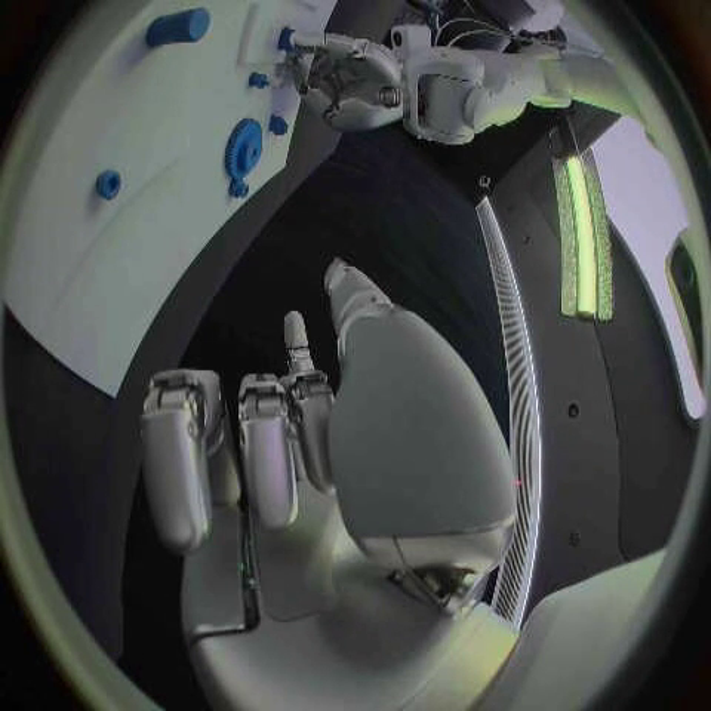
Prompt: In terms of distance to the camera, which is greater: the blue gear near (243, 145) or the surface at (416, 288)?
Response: The surface at (416, 288).

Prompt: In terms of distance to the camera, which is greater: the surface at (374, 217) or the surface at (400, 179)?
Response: The surface at (400, 179).

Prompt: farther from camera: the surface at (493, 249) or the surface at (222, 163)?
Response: The surface at (493, 249).

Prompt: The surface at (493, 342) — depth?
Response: Around 1.187 m.

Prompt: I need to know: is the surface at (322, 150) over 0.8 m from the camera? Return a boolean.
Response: False

